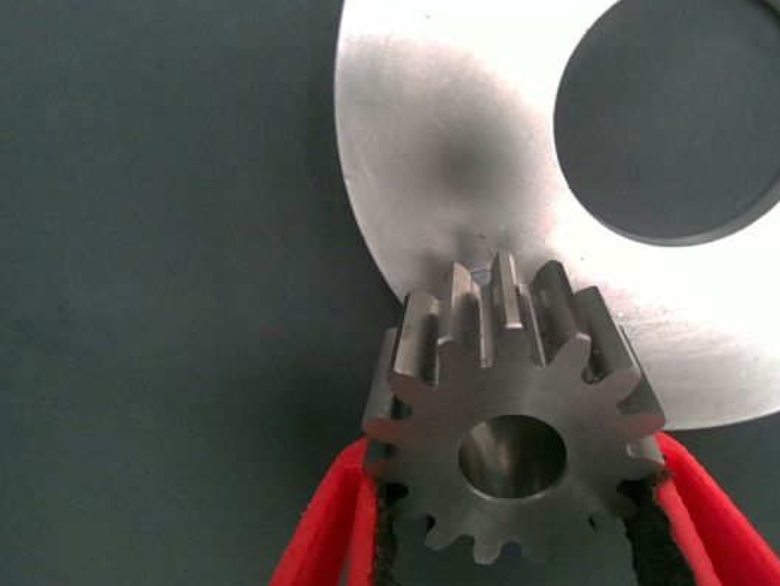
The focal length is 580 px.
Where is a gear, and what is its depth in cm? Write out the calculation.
Position in the image: (514, 411)
Endpoints: (376, 477), (626, 345)
Size in the image = sqrt((626 - 376)**2 + (477 - 345)**2) = 283 px
True size ~ 3.8 cm
Distance from the camera = focal length * true size / size in the image = 580 * 3.8 / 283 = 7.8 cm
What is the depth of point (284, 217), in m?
0.126
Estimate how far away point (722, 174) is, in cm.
11.6
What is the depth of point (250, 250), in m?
0.130
